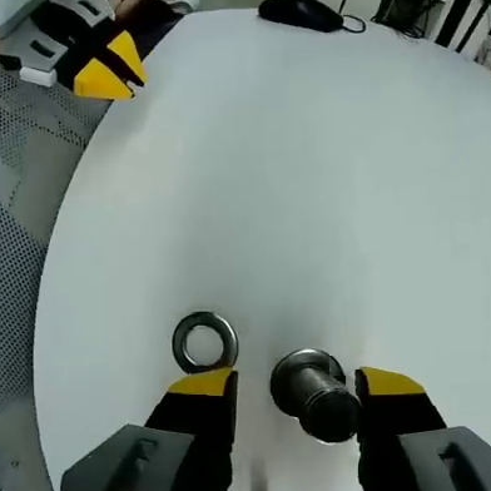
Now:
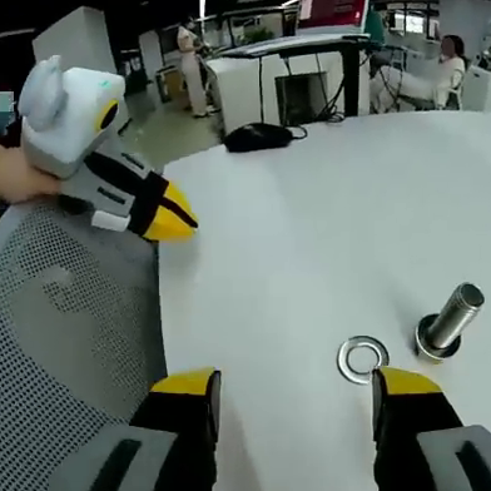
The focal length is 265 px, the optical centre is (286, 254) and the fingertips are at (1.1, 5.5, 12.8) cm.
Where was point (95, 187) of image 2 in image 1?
[30, 41]
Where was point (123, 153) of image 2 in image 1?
[81, 0]
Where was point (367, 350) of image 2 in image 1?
[214, 335]
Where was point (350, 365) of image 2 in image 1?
[186, 347]
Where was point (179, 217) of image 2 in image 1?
[115, 72]
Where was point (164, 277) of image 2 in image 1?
[97, 138]
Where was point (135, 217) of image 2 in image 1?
[62, 71]
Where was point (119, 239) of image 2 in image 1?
[70, 96]
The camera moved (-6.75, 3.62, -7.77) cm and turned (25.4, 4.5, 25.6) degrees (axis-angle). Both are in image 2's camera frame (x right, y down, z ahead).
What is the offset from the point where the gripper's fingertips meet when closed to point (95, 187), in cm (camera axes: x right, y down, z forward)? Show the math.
Same point in image 1: (30, 41)
Lens distortion: too large to triangulate
Depth by eye ≈ 16.1 cm
Right of the camera ≈ -14.7 cm
Down from the camera ≈ -5.2 cm
Offset = (right, down, depth) - fingertips = (-14.7, -5.2, 16.1) - (1.1, 5.5, 12.8) = (-15.8, -10.7, 3.3) cm
Between the fingers? no
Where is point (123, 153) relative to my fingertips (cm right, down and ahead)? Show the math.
Same point in image 1: (81, 0)
Lens distortion: too large to triangulate
Depth by eye ≈ 19.5 cm
Right of the camera ≈ -14.8 cm
Down from the camera ≈ -9.2 cm
Offset = (right, down, depth) - fingertips = (-14.8, -9.2, 19.5) - (1.1, 5.5, 12.8) = (-15.9, -14.7, 6.7) cm
Between the fingers? no
